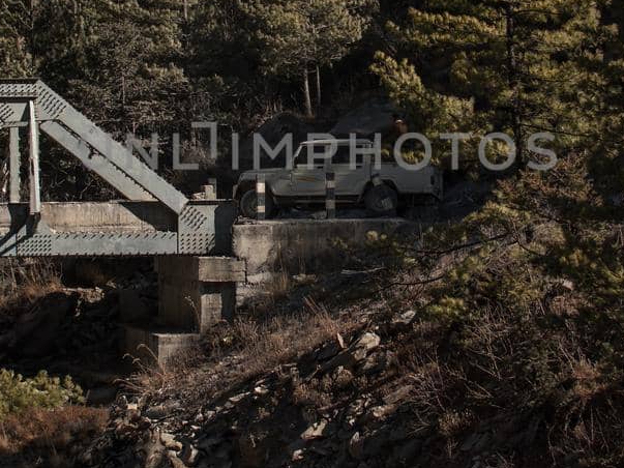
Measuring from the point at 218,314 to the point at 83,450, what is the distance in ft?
18.9

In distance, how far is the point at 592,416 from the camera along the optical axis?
16307 millimetres

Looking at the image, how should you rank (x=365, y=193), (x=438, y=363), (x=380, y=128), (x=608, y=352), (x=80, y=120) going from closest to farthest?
1. (x=608, y=352)
2. (x=438, y=363)
3. (x=80, y=120)
4. (x=365, y=193)
5. (x=380, y=128)

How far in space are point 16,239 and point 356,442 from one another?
25.7 ft

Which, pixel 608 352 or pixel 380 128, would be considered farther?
pixel 380 128

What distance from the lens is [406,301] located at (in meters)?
21.4

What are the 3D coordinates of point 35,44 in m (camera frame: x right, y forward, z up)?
(-8.16, 41.94, 5.61)

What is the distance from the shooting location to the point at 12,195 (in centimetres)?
2378

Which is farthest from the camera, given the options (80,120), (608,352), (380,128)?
(380,128)

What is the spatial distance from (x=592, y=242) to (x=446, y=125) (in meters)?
2.41

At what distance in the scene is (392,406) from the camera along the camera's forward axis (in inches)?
750

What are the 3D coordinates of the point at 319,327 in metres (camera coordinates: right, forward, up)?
(0.11, 22.43, -1.45)

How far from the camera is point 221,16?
43.3 m

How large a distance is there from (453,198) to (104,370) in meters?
8.38

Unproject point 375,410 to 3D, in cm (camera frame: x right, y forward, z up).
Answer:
(84, 1916, -234)

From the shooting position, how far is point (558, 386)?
55.1 feet

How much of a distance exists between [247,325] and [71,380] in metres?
3.08

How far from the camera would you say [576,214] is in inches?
659

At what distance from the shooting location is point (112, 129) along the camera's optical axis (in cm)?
3981

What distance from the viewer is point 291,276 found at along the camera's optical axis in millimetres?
25235

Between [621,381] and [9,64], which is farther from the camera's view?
[9,64]

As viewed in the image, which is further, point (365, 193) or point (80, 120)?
point (365, 193)

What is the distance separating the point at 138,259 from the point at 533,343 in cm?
1527
